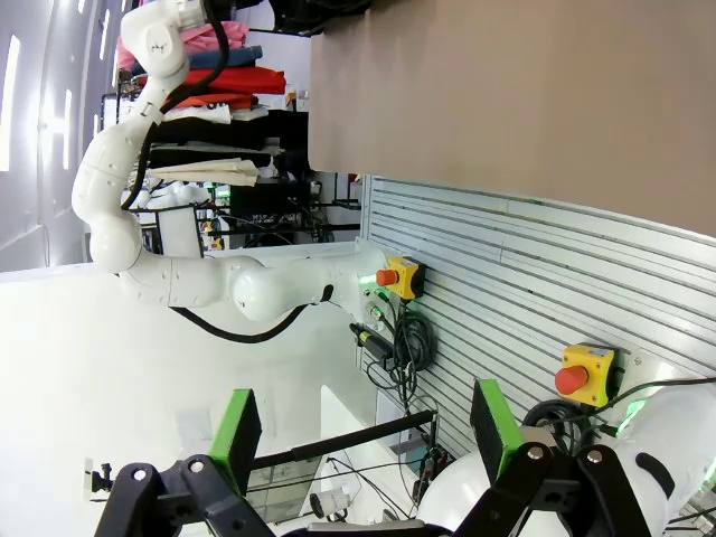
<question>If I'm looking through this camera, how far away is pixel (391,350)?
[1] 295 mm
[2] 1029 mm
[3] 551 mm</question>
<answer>2</answer>
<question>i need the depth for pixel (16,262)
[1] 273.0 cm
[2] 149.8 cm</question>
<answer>1</answer>
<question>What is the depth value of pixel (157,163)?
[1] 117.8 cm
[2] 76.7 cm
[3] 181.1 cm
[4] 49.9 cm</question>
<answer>3</answer>
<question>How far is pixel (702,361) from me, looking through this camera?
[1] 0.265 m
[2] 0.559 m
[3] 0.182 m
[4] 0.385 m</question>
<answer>4</answer>
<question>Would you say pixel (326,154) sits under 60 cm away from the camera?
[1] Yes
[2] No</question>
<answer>2</answer>
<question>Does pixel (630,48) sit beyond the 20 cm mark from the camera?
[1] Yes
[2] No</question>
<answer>1</answer>
